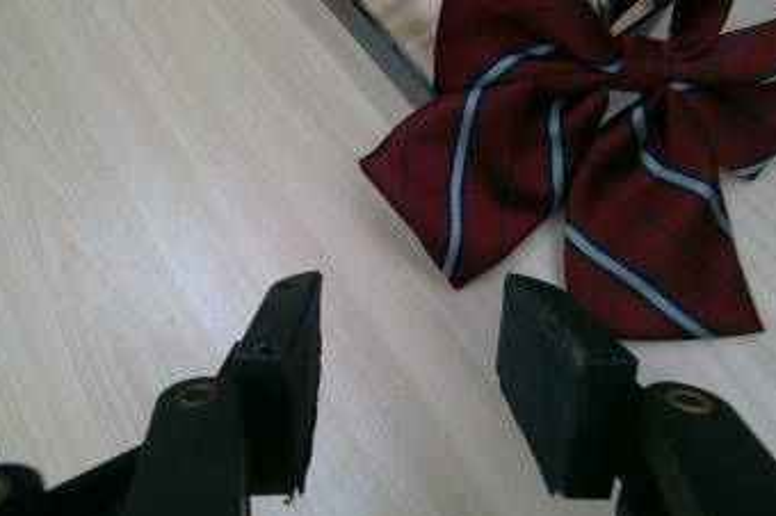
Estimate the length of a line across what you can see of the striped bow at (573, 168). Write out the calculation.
True span ≈ 14.2 cm
Endpoints: (364, 168), (761, 168)
Apparent span = 761 - 364 = 397 px
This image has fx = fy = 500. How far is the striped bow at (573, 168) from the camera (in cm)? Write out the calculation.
Depth = focal length · true span / apparent span = 500 · 14.2 / 397 = 17.9 cm
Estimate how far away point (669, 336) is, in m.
0.171
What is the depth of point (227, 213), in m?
0.213
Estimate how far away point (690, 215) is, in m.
0.170
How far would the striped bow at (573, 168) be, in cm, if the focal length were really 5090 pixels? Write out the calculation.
Depth = focal length · true span / apparent span = 5090 · 14.2 / 397 = 182.1 cm
